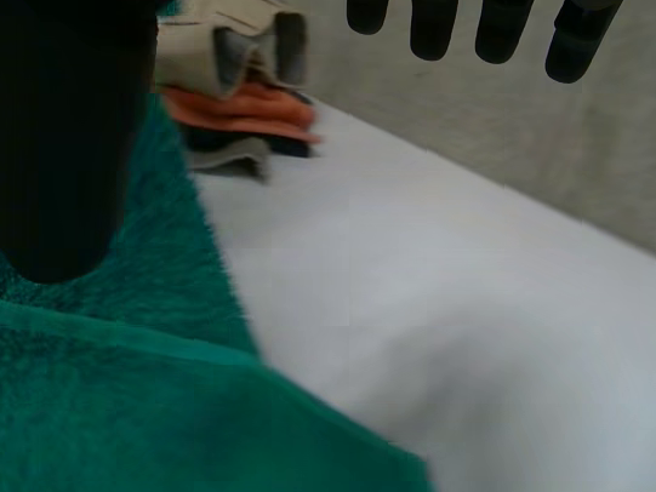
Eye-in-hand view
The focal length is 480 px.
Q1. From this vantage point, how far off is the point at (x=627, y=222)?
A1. ~501 millimetres.

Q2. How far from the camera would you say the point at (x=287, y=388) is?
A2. ~236 millimetres.

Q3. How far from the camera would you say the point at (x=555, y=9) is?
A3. ~501 millimetres.

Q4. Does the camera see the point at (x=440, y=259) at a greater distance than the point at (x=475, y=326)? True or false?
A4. True.

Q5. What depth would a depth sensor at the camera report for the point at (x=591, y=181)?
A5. ~519 millimetres.

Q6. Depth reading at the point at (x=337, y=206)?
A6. ~444 millimetres.

